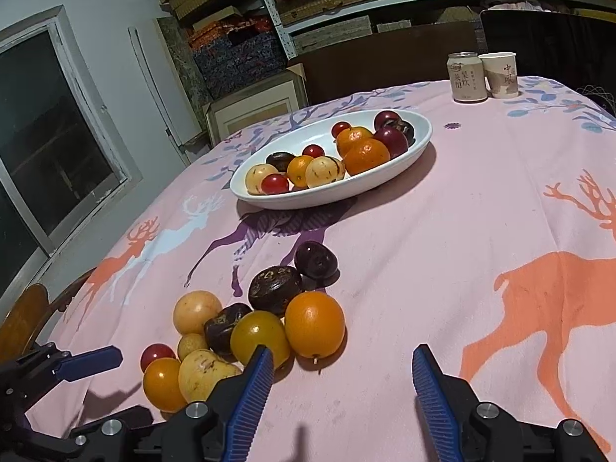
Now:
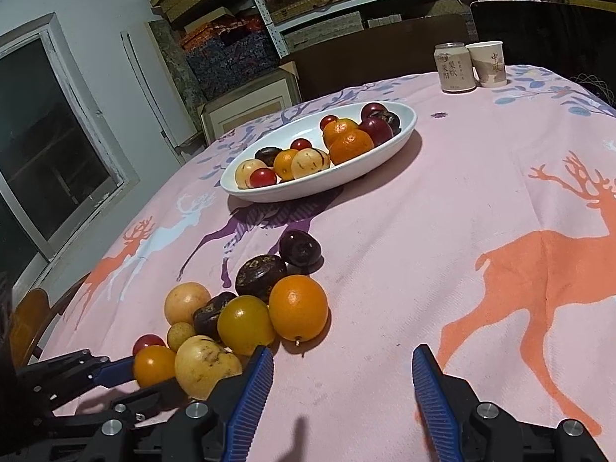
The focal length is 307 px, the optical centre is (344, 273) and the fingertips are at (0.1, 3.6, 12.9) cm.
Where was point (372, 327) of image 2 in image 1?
[391, 345]
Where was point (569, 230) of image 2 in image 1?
[584, 252]
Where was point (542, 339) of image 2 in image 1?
[558, 361]
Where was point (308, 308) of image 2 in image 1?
[325, 325]
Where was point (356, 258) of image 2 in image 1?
[372, 272]
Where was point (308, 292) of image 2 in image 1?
[325, 309]
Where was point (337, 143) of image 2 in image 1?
[353, 152]
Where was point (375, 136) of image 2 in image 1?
[391, 146]
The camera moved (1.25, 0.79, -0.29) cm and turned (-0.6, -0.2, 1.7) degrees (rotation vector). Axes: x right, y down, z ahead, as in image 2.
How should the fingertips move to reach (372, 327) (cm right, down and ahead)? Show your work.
Match in image 1: (391, 345)
Lens distortion: small
Corrected for the turn = (391, 345) rotated by (0.6, 0.2, -1.7) degrees = (394, 340)
Parallax in x = 394 − 372 = 22 px
Pixels from centre = 394 − 344 = 50 px
Depth = (focal length × move right − pixels from centre × move ahead) ÷ parallax = (307 × 1.25 − 50 × (-0.29)) ÷ 22 = (383.75 − (-14.5)) ÷ 22 = 398.25 ÷ 22 = 18.1 cm
Right of the camera = (x − centre x) × depth ÷ focal length = (372 − 344) × 18.1 ÷ 307 = 1.7 cm
Down from the camera = (y − centre y) × depth ÷ focal length = (327 − 273) × 18.1 ÷ 307 = 3.2 cm
From the fingertips = (right, down, depth) − fingertips = (1.7, 3.2, 18.1) − (0.1, 3.6, 12.9) = (1.6, -0.4, 5.2) cm
Would closing now pinch that exact spot? no
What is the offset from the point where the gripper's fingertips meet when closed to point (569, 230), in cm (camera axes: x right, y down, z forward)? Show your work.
Match in image 1: (584, 252)
Lens distortion: too large to triangulate
Depth ≈ 16.8 cm
Right of the camera ≈ 15.5 cm
Down from the camera ≈ -3.0 cm
From the fingertips = (right, down, depth) − fingertips = (15.5, -3.0, 16.8) − (0.1, 3.6, 12.9) = (15.4, -6.6, 3.9) cm
Would closing now pinch that exact spot? no
